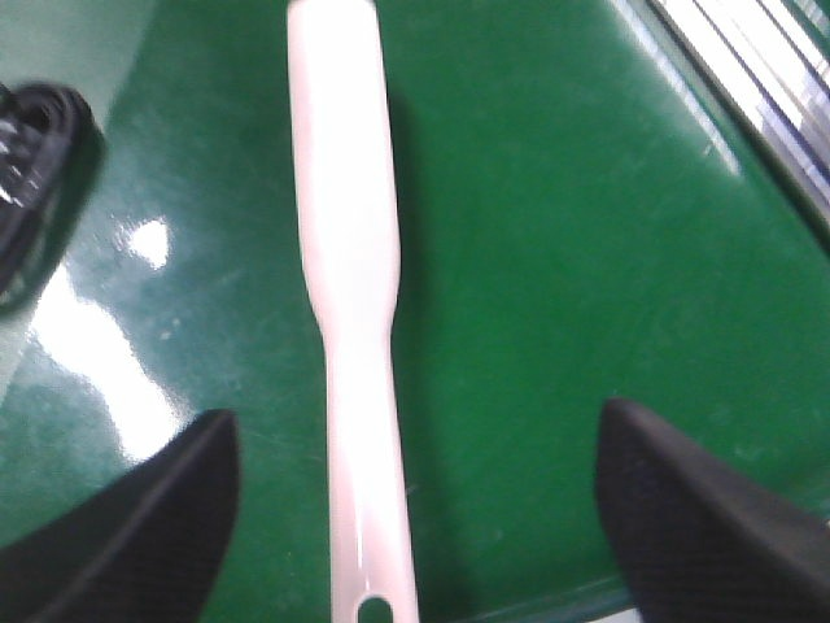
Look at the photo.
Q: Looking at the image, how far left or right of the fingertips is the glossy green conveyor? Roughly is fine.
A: 10 cm to the right.
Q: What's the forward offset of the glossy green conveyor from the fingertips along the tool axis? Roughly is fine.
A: Approximately 21 cm.
